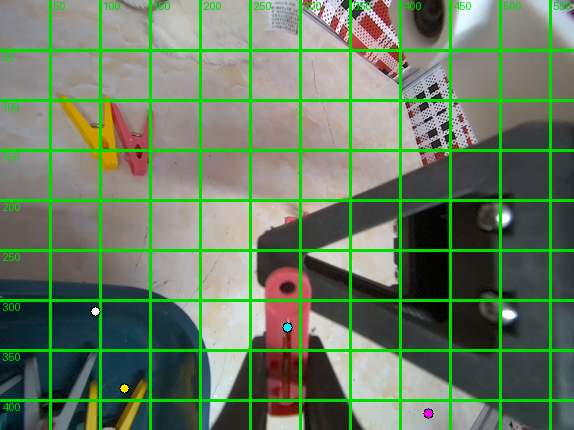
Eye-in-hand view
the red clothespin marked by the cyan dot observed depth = 2.8 inches
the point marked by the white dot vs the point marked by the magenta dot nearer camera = the point marked by the white dot
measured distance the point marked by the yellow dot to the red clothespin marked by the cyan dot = 5.8 inches
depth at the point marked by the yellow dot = 6.0 inches
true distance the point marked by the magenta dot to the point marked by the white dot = 16.8 inches
